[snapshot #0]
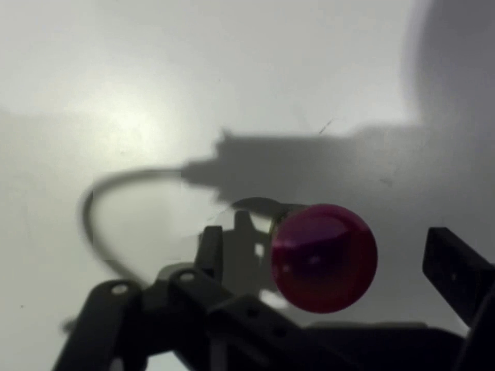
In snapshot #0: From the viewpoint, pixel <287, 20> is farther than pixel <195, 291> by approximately 4 in.
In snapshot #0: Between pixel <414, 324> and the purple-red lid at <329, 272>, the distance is 4 in.
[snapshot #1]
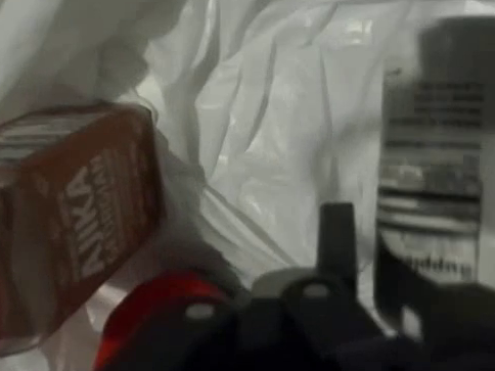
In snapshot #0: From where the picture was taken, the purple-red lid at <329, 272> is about 7 in away.
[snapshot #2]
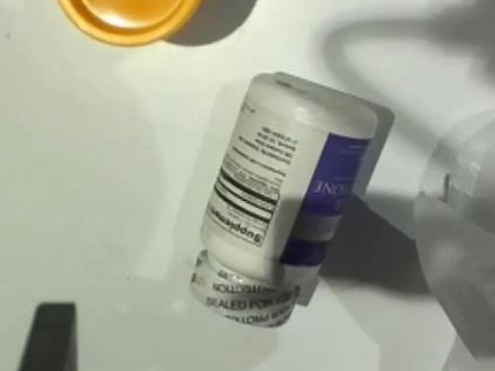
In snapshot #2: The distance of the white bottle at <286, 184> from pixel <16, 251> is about 5 in.
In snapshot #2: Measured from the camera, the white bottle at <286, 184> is 11 in away.
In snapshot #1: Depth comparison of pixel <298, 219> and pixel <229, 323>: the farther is pixel <298, 219>.
